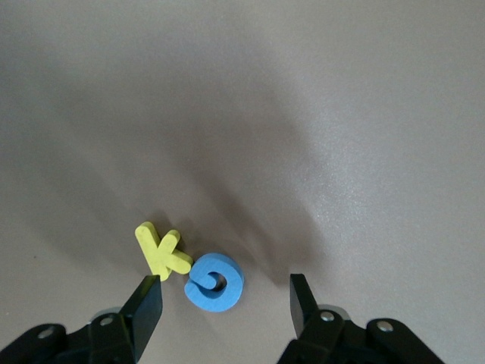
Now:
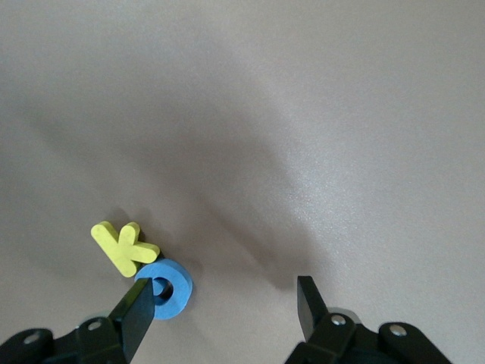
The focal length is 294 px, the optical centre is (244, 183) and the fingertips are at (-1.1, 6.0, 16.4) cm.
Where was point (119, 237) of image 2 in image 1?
[160, 243]
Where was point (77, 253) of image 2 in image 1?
[118, 249]
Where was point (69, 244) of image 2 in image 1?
[111, 239]
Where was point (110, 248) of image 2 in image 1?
[149, 250]
